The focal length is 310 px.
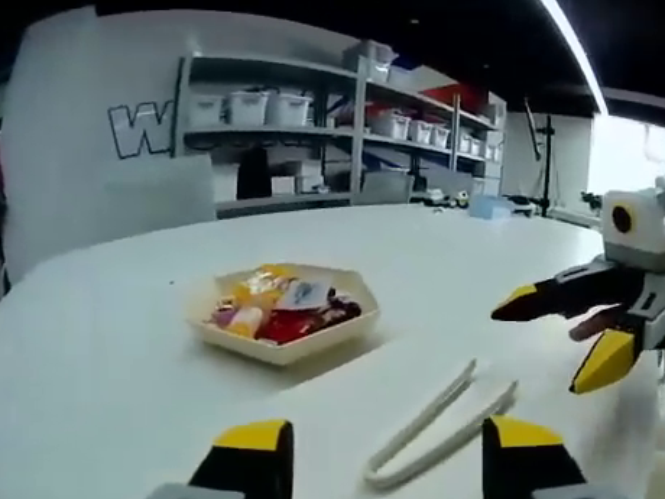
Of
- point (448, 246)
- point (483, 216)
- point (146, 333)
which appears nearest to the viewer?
point (146, 333)

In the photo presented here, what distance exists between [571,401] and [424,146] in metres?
3.20

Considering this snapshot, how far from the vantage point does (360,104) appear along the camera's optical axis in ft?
7.87

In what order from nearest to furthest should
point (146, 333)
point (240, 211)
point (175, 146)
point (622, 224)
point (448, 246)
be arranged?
point (622, 224), point (146, 333), point (448, 246), point (175, 146), point (240, 211)

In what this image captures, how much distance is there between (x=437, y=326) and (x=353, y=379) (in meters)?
0.13

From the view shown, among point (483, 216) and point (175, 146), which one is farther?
point (175, 146)

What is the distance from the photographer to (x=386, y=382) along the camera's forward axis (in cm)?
22.8

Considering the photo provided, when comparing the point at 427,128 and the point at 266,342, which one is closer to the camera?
the point at 266,342

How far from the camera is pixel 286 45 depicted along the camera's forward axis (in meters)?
2.46

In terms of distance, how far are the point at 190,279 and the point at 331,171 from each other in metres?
2.62

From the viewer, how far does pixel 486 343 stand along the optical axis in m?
0.28

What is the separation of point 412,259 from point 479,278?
13.8cm

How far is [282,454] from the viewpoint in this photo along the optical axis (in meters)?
0.08

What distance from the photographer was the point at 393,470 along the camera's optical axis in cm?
14.0

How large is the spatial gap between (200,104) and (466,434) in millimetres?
2264

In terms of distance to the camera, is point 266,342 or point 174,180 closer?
point 266,342

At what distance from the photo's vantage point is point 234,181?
2317 millimetres

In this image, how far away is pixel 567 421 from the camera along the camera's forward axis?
0.500 feet

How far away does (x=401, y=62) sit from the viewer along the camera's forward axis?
10.392 ft

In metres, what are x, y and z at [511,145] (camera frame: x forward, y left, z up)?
(4.335, -2.920, 1.881)

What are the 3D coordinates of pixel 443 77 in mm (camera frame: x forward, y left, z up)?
(3623, -1425, 2492)

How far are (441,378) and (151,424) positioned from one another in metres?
0.24

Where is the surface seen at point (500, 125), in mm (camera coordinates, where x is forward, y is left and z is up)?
(3967, -2510, 2046)
